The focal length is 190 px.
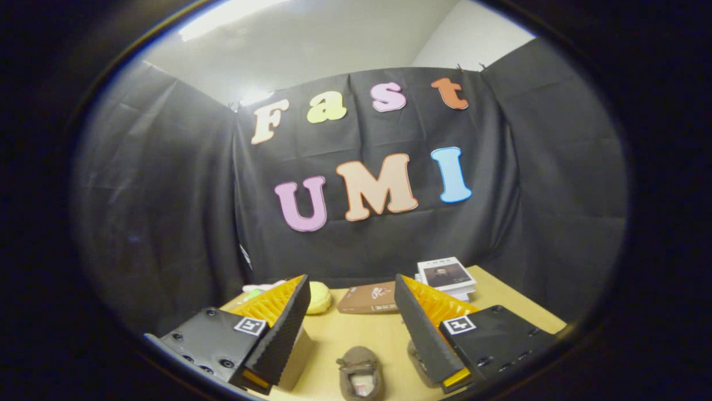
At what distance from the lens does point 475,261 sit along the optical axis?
856 mm

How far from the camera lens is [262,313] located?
0.078 metres

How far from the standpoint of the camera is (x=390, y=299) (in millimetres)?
536

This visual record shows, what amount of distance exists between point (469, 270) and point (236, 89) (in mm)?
2170

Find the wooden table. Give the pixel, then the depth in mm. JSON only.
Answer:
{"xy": [354, 336], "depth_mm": 418}

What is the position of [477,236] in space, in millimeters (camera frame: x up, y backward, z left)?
(-221, -846, -656)

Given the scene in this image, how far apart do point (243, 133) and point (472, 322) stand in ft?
4.823

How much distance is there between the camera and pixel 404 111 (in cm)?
94.7

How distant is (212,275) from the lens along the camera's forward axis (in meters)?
0.740

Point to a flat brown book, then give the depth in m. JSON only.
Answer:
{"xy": [368, 297], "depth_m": 0.588}

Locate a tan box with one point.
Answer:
(298, 353)

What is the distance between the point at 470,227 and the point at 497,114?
0.845m

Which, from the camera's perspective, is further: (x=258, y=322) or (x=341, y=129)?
(x=341, y=129)

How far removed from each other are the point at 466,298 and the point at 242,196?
1266 millimetres

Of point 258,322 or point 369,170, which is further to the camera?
point 369,170

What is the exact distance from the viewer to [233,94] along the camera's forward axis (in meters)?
1.101

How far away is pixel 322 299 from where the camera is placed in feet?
1.859

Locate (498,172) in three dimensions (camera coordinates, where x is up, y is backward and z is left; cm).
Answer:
(19.0, -82.3, -80.0)

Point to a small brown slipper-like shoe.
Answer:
[361,379]

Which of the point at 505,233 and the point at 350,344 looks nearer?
the point at 350,344

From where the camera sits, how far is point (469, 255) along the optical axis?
0.853 meters
